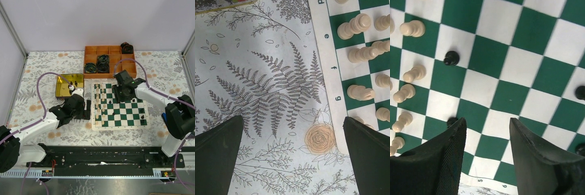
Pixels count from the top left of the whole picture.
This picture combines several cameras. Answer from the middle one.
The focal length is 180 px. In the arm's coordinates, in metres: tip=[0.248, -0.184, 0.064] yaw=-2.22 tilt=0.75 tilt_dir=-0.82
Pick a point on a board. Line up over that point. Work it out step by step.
Board: pixel (333, 81)
Spot straight below the gripper: (287, 107)
Error right in the picture ≈ 0.054 m
Error up in the picture ≈ 0.030 m
Picture right, in the arm's axes = (cos(yaw), sin(yaw)) = (cos(-2.22), sin(-2.22)) = (-0.605, -0.797)
Picture up, in the arm's axes = (-sin(yaw), cos(yaw)) = (0.797, -0.605)
Move = error right × picture right + error up × picture up = 0.054 × (-0.605, -0.797) + 0.030 × (0.797, -0.605) = (-0.009, -0.061) m
Goal = tip + move = (0.248, -0.184) + (-0.009, -0.061) = (0.239, -0.245) m
Length of the move = √((-0.009)² + (-0.061)²) = 0.062 m
Lined up before the move (within 0.02 m)? 0.062 ≥ 0.02, so no
